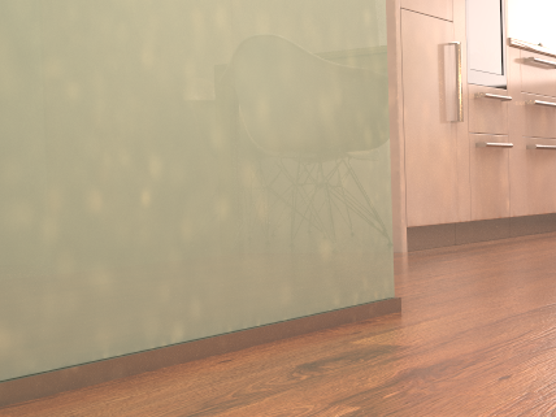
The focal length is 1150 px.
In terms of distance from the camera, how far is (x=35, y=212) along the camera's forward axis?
135 centimetres

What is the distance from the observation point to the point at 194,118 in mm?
1637

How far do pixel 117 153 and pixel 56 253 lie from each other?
176mm

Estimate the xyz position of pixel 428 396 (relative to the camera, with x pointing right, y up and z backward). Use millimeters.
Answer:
(165, -208, -1273)

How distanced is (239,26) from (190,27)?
133 mm

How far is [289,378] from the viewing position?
142 cm

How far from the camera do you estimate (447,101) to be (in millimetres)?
4644

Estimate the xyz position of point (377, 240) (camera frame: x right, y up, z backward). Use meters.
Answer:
(0.18, -0.06, -2.13)

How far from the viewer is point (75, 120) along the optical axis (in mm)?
1416

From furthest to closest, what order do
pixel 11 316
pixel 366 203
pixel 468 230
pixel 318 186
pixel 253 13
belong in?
1. pixel 468 230
2. pixel 366 203
3. pixel 318 186
4. pixel 253 13
5. pixel 11 316

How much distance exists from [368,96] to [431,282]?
861 millimetres

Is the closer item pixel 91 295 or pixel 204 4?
pixel 91 295

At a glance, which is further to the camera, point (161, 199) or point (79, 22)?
point (161, 199)

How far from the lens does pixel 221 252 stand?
1.69 metres

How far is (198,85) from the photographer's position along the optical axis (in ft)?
5.40

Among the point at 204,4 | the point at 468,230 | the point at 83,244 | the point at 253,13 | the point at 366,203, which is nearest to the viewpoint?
the point at 83,244

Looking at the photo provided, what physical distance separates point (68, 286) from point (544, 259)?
8.13 feet

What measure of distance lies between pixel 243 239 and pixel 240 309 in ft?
0.35

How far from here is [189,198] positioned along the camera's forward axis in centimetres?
162

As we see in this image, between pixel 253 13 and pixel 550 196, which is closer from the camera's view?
pixel 253 13

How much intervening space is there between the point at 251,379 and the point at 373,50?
2.95ft

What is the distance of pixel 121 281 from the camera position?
4.87 feet

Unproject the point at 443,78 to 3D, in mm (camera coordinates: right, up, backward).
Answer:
(652, 512, -4614)
